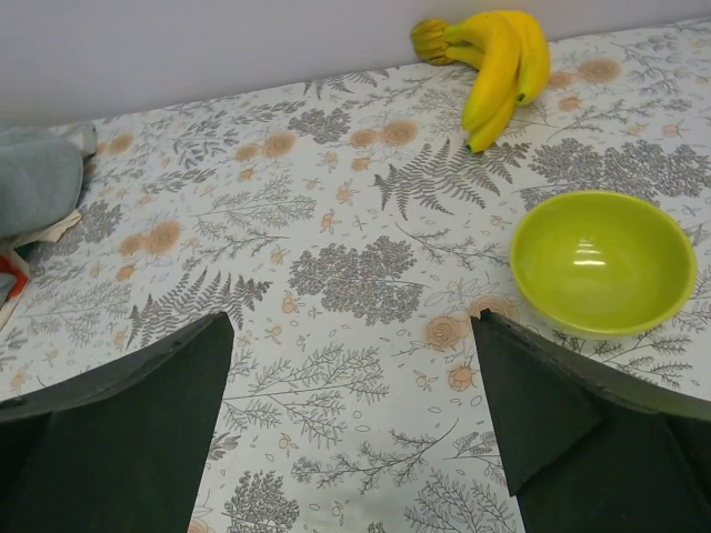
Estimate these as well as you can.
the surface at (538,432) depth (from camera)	3.7 inches.
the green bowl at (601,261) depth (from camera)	12.4 inches.
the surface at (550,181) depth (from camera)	15.4 inches.
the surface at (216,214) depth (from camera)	19.0 inches.
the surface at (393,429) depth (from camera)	12.5 inches.
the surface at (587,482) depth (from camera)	2.9 inches.
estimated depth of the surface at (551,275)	12.8 inches.
